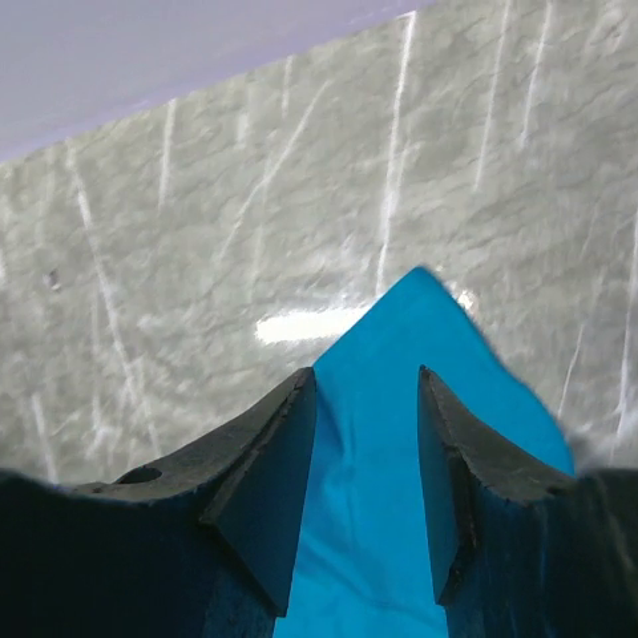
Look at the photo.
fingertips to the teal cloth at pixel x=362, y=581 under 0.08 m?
nope
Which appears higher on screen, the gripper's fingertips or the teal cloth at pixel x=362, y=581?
the gripper's fingertips
